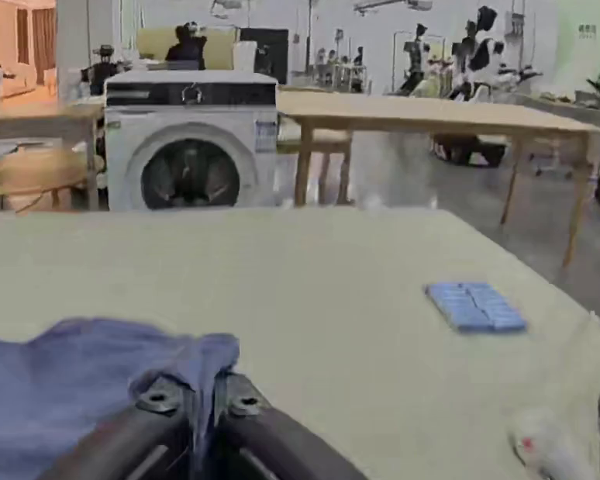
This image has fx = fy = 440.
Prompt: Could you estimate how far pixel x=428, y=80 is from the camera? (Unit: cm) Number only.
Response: 619.1

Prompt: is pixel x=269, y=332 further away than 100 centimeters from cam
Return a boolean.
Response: False

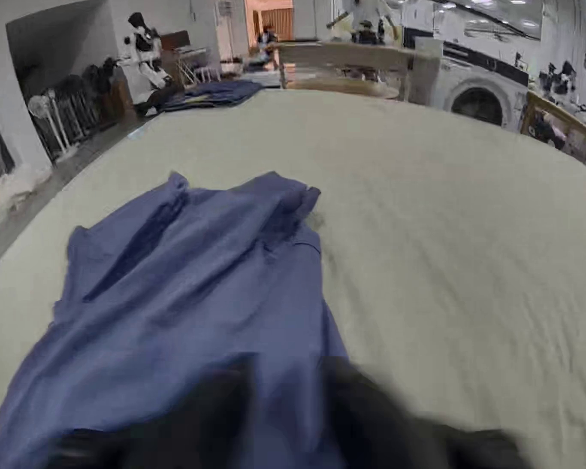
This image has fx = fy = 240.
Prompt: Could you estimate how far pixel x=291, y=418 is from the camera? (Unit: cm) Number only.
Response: 8.8

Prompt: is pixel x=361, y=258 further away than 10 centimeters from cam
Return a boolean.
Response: True

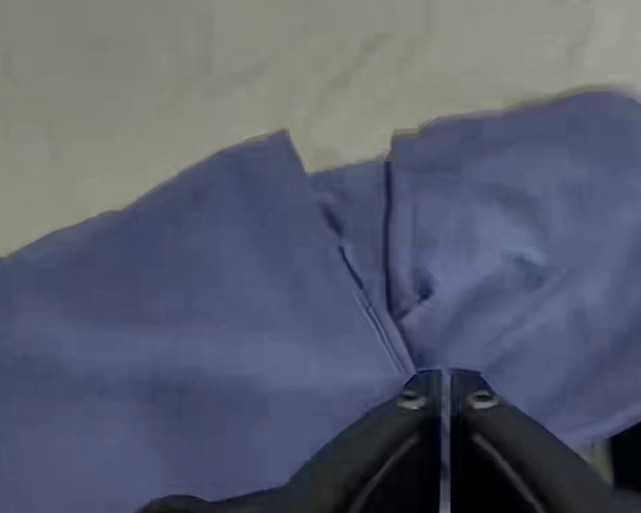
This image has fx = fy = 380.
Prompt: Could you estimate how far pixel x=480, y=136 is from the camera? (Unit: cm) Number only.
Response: 16.0

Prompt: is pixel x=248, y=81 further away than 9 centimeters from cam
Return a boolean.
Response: True

